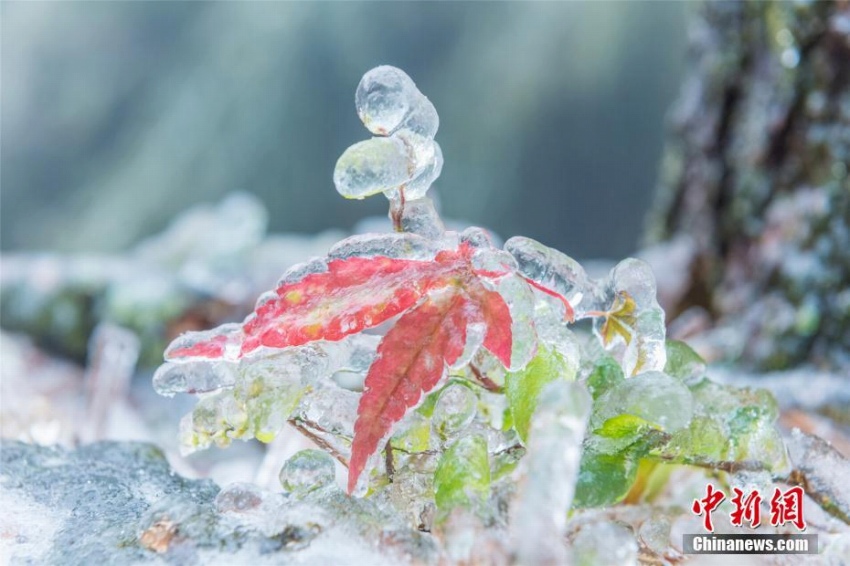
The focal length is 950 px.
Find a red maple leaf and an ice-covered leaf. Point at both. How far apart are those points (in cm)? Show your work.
Red maple leaf: pixel (367, 306), depth ≈ 13.8 cm
Ice-covered leaf: pixel (349, 302), depth ≈ 13.8 cm
Offset in the image plane ≈ 0.3 cm
Depth offset = 13.8 − 13.8 = 0.0 cm
Straight-line distance = √(offset in the image plane² + depth offset²) = √(0.3² + 0.0²) = 0.3 cm
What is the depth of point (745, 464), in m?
0.150
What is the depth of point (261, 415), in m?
0.137
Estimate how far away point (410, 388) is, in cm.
13.1
